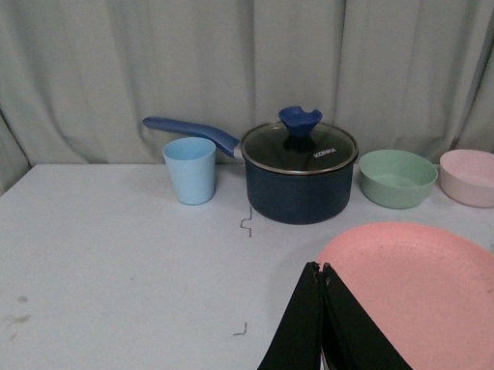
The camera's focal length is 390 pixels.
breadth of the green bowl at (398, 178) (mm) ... 115
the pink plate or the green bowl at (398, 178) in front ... pink plate
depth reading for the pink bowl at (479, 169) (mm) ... 646
